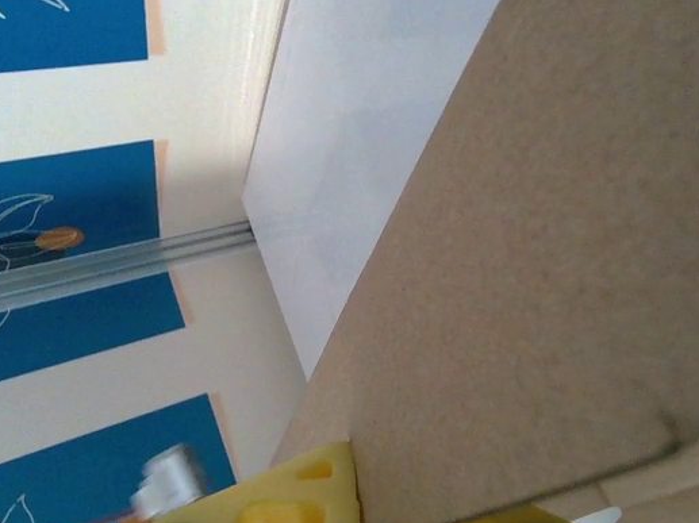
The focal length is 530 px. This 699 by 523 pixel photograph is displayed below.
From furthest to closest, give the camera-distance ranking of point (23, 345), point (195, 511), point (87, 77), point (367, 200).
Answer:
point (23, 345)
point (87, 77)
point (367, 200)
point (195, 511)

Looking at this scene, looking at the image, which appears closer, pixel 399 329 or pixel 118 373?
pixel 399 329

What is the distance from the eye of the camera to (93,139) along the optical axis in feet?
1.916

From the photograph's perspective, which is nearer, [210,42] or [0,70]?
[0,70]

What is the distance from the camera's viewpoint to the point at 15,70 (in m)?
0.467

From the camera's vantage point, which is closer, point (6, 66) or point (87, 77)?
point (6, 66)

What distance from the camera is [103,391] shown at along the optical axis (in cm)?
75.1

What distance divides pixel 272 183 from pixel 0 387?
18.37 inches

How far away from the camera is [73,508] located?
0.681 meters

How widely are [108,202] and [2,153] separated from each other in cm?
16.0

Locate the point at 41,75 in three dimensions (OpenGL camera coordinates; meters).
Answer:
(-0.277, 0.167, -0.482)

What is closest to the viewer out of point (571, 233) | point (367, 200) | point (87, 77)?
point (571, 233)

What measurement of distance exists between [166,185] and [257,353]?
292 mm

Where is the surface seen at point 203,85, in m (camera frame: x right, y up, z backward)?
(-0.155, 0.187, -0.571)

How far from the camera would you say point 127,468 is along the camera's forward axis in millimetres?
718

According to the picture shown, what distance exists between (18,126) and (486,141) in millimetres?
586

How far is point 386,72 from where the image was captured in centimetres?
38.1

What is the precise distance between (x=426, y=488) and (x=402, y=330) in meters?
0.023

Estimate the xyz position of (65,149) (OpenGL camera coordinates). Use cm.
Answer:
(-30.7, 12.1, -57.9)

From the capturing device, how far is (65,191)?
0.644m

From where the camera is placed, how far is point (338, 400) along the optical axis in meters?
0.099

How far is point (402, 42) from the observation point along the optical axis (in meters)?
0.356

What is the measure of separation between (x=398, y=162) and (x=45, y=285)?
2.024ft
